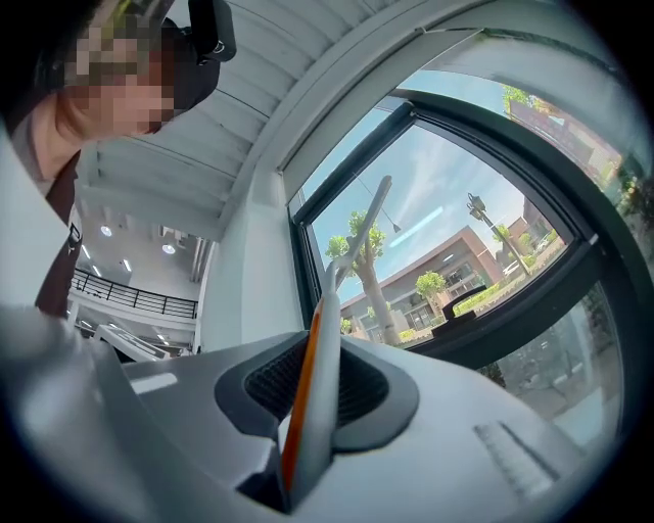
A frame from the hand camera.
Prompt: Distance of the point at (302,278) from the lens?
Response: 70.0 centimeters.

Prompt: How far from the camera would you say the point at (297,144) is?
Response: 110.5 centimeters.

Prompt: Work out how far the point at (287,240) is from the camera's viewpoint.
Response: 81.1 centimeters.

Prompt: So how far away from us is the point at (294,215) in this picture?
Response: 90.5 centimeters.

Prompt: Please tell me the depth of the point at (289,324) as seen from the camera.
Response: 54.7 centimeters.

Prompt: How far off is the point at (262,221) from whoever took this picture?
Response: 76.2 centimeters.

